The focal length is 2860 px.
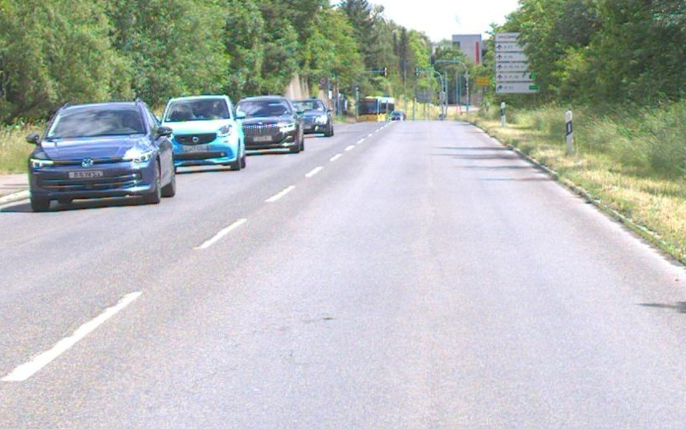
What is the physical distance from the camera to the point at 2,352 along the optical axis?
16.7 m

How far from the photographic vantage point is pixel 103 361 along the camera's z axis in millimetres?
15811

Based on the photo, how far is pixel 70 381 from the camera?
1481 centimetres

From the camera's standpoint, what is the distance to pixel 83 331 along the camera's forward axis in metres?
17.7

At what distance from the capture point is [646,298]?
20847 mm

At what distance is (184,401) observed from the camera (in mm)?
14002
